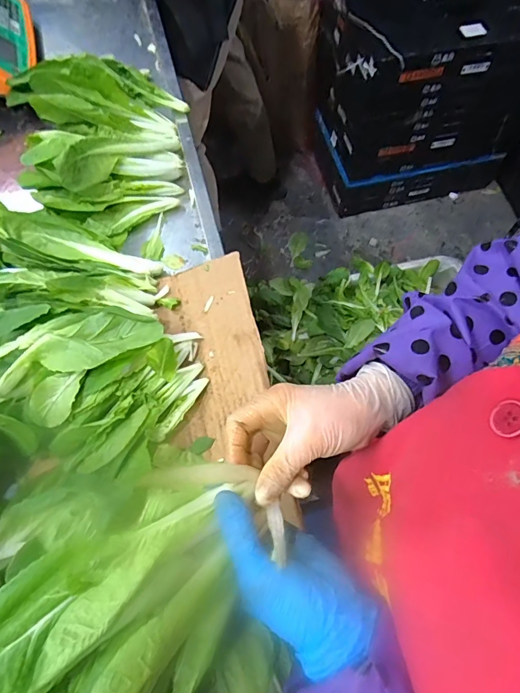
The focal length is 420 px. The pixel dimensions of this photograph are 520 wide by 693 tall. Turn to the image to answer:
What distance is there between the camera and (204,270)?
1.794 feet

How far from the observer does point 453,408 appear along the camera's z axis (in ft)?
0.778

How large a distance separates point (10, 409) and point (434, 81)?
1.177 metres

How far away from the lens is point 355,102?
113.4 cm

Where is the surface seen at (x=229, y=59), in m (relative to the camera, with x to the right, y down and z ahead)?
(-0.074, -0.728, 1.113)

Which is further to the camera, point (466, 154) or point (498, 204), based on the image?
point (498, 204)

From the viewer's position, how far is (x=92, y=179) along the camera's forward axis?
1.812 ft

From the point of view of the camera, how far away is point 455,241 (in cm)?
143.5

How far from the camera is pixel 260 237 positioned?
1.441 m

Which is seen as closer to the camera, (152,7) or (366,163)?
(152,7)

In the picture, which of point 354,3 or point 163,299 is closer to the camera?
point 163,299

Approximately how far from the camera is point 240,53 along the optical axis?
1113 mm

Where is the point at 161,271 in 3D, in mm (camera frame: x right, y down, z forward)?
(-127, -96, 565)

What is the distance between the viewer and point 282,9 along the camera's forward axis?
44.86 inches

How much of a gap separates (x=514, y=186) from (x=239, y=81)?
3.170 ft

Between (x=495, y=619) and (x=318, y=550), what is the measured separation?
14.2 centimetres

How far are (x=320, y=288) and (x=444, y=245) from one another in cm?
64.4

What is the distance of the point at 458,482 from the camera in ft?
0.712

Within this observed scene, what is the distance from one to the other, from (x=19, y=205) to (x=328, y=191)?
1.075 m

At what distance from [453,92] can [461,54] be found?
4.58 inches

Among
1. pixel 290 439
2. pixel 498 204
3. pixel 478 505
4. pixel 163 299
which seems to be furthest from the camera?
pixel 498 204

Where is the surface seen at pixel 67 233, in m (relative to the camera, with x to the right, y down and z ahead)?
(-0.236, -0.139, 0.544)

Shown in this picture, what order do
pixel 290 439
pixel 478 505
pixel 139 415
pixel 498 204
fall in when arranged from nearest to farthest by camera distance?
pixel 478 505, pixel 290 439, pixel 139 415, pixel 498 204
